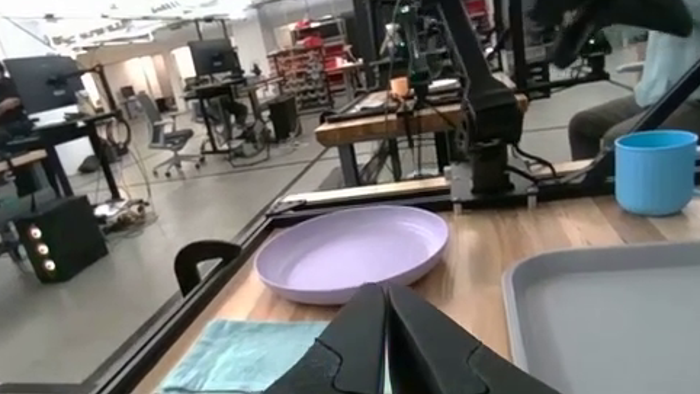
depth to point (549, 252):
0.51 m.
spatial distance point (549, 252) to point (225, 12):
5.86 m.
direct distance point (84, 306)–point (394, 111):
2.38 m.
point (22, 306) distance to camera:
3.15 m.
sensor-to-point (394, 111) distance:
1.95 m.
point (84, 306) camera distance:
2.95 m.
